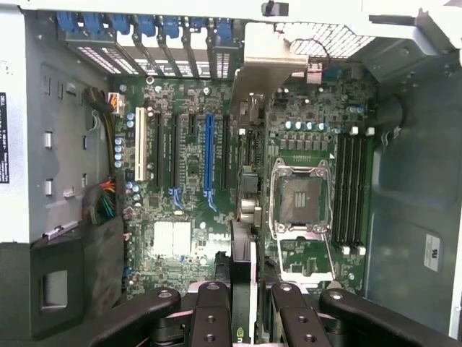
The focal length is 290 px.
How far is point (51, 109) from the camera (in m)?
0.229
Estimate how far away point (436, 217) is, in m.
0.243
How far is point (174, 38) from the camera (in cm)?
23.2
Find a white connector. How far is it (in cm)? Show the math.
Position in the image: (140, 115)
Opposite edges: (140, 108), (140, 181)
Span in pixels = 181 - 108 = 73 px
Actual span ~ 8.6 cm
Distance = focal length * actual span / span in pixels = 290 * 8.6 / 73 = 34.2 cm
